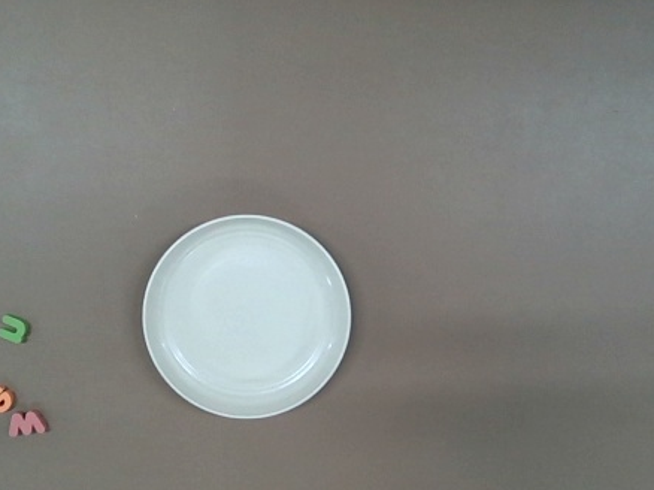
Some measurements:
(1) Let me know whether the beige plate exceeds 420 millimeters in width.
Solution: no
